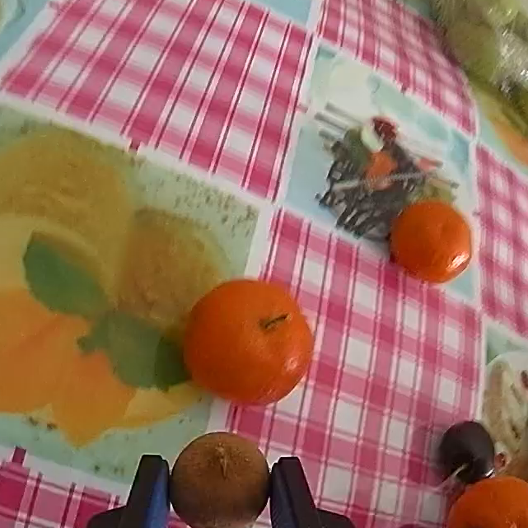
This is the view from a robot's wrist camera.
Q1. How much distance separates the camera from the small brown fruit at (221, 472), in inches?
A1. I'd estimate 4.3 in.

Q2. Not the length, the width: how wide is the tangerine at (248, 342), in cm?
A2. Roughly 3.9 cm.

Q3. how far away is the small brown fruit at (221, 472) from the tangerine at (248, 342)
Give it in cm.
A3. Somewhere around 4.5 cm.

